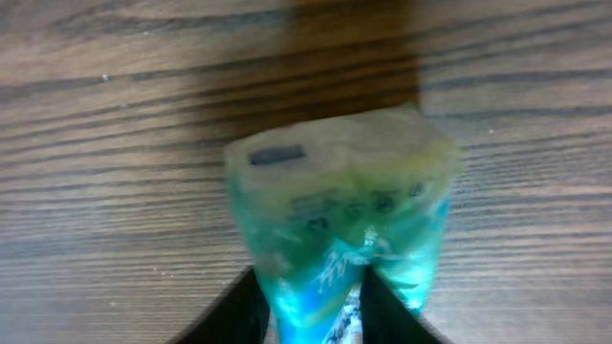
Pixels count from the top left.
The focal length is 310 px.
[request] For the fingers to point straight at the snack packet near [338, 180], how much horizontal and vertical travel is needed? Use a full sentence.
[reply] Centering the claw on the snack packet near [338, 180] means moving it 9mm to the right and 38mm up.
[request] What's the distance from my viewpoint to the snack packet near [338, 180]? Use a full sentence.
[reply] The range from the camera to the snack packet near [338, 180] is 74mm.
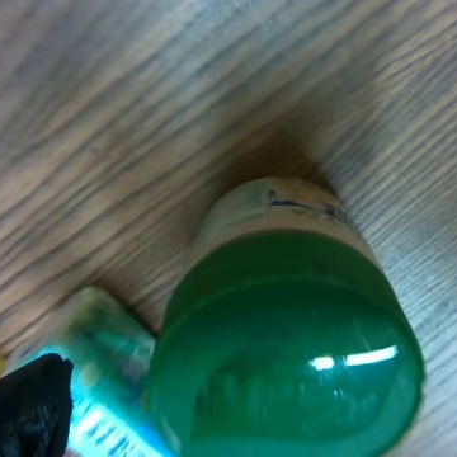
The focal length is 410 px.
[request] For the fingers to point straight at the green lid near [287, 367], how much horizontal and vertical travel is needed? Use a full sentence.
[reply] Centering the claw on the green lid near [287, 367] means moving it 0mm to the left and 3mm up.
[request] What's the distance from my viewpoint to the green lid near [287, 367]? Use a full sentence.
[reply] The range from the camera to the green lid near [287, 367] is 94mm.
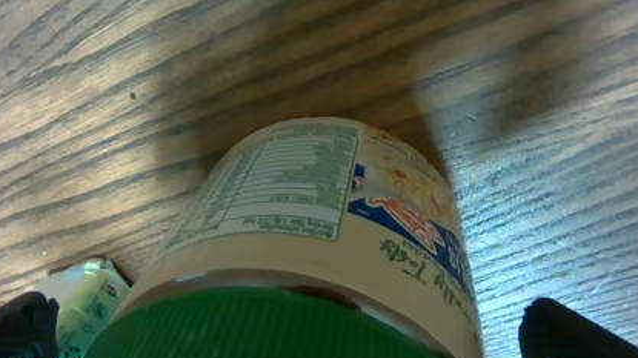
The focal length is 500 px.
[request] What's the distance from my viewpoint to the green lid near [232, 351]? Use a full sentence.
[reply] The range from the camera to the green lid near [232, 351] is 62mm.
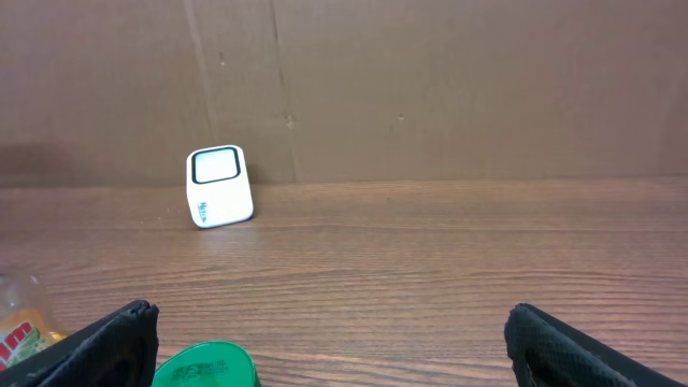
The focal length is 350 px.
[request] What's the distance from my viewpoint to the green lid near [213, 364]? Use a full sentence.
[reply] The range from the camera to the green lid near [213, 364] is 207mm.
